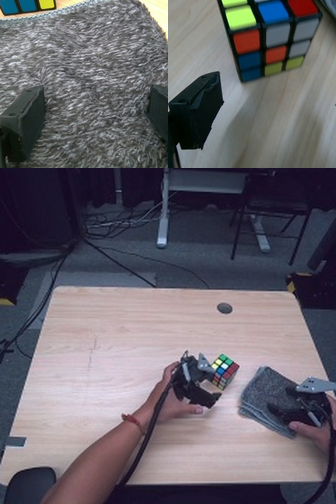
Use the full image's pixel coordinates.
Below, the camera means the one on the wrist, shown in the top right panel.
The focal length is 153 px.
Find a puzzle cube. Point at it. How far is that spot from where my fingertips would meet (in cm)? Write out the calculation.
Where the fingertips would meet: pixel (283, 94), depth ≈ 11.4 cm
Puzzle cube: pixel (270, 34), depth ≈ 9.0 cm
Ahead = object depth − fingertip depth = 9.0 − 11.4 = -2.4 cm
Right of the fingertips ≈ -0.9 cm
Down from the fingertips ≈ -3.7 cm
Total distance = √(ahead² + right² + down²) = √((-2.4)² + (-0.9)² + (-3.7)²) = 4.5 cm
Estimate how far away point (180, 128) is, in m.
0.068
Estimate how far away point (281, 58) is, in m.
0.116
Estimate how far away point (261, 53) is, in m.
0.103
